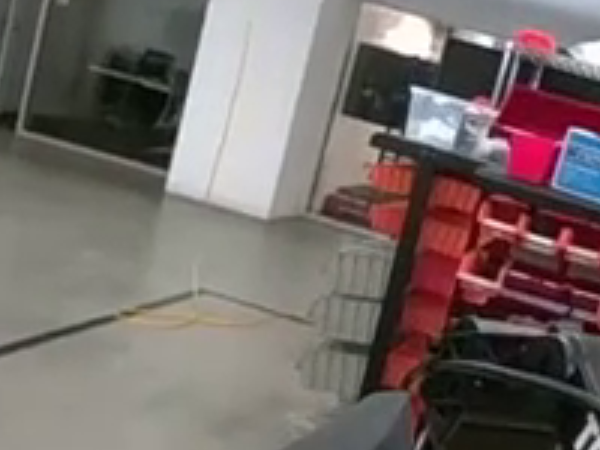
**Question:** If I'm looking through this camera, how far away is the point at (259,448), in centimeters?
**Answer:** Depth: 351.0 centimeters.

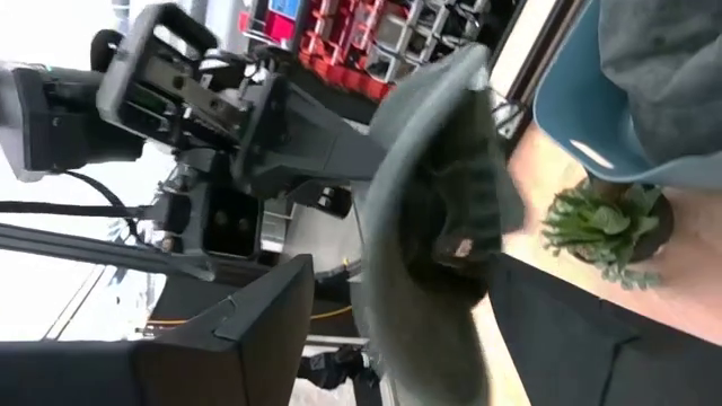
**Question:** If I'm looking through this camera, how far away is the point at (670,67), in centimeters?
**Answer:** Depth: 30.7 centimeters.

